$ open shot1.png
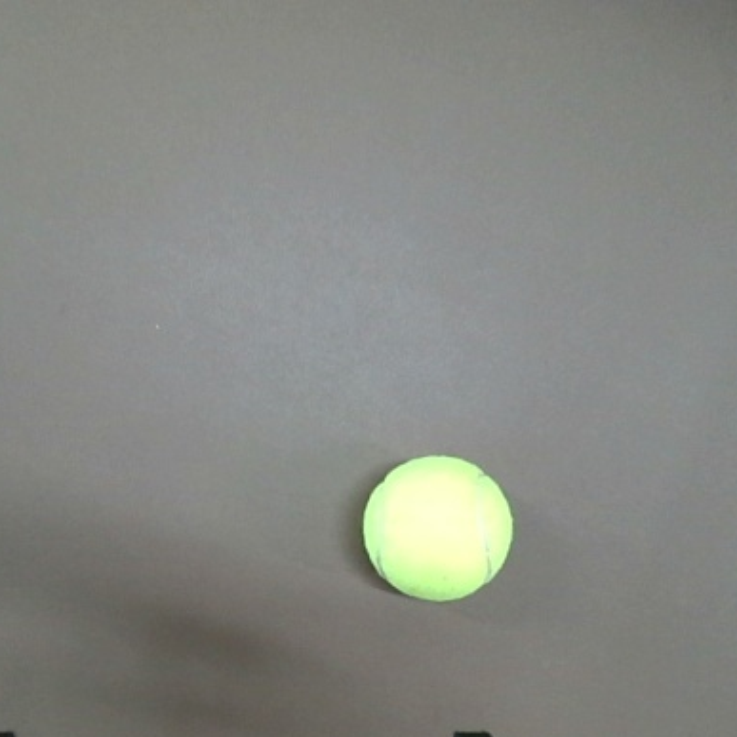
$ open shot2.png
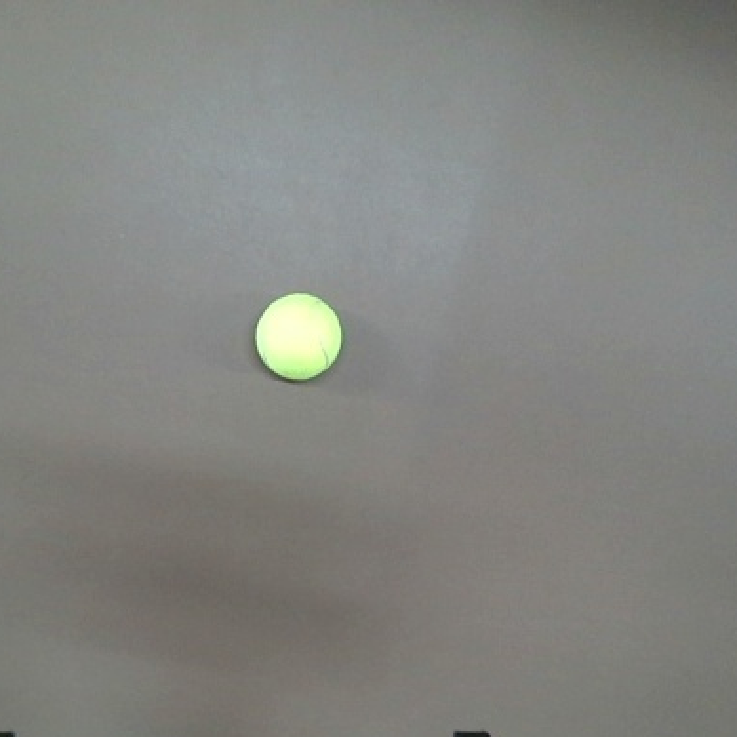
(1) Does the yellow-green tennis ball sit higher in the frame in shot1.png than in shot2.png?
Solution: no
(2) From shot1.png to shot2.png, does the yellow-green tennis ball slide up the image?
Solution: yes
